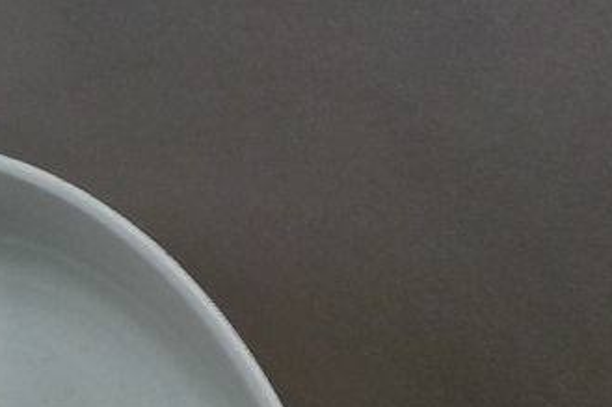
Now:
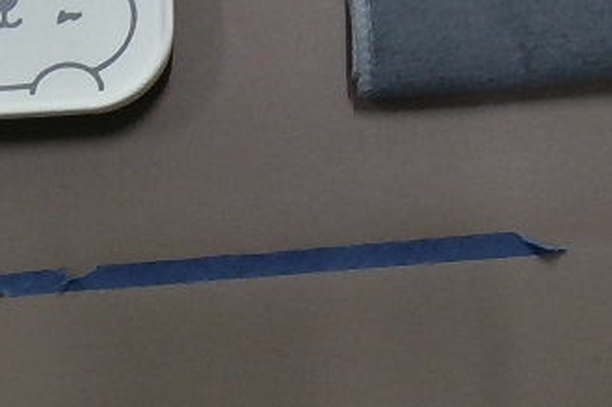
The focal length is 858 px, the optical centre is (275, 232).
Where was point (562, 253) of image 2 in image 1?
out of view
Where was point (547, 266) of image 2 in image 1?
out of view
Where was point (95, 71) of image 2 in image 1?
out of view
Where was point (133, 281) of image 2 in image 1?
out of view
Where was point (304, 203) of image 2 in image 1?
out of view
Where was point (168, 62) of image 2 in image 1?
out of view
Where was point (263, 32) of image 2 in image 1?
out of view
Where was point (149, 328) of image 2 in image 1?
out of view
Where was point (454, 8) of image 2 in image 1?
out of view
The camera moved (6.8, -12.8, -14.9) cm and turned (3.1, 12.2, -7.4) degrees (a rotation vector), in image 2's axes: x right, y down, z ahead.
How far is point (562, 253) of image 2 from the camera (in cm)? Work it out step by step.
Match in image 1: out of view, so can't triangulate
Depth by eye: about 33.2 cm
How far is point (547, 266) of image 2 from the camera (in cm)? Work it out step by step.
Match in image 1: out of view, so can't triangulate
Depth by eye: about 33.2 cm
